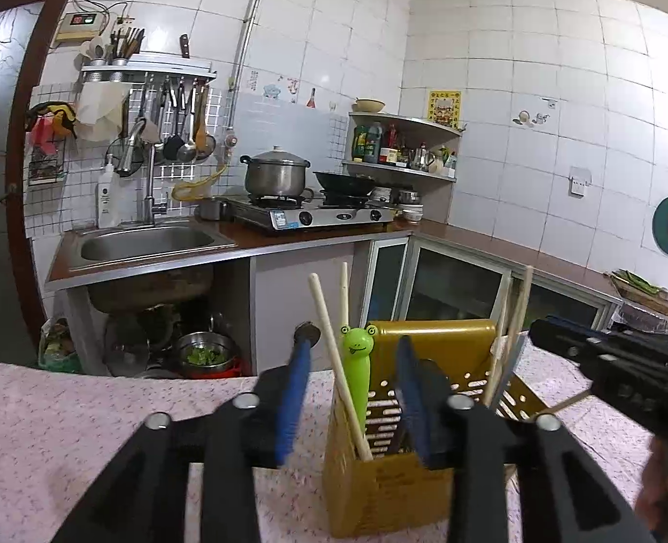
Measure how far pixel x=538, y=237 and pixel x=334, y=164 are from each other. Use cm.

134.3 cm

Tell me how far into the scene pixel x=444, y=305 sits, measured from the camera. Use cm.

148.0 cm

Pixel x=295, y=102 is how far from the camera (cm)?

143.4 cm

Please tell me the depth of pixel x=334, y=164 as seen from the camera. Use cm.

179.2 cm

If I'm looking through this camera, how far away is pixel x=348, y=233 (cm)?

119.3 cm

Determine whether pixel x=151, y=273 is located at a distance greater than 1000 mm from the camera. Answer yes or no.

no

